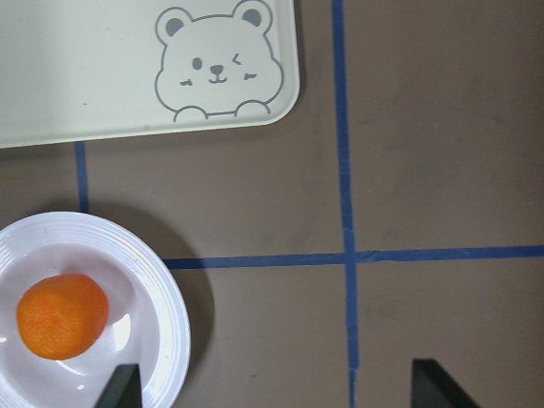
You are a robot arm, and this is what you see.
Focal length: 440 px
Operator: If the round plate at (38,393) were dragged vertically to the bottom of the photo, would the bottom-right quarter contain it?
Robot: no
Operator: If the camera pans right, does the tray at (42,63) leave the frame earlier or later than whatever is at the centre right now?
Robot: earlier
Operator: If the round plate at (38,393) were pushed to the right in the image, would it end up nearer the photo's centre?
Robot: yes
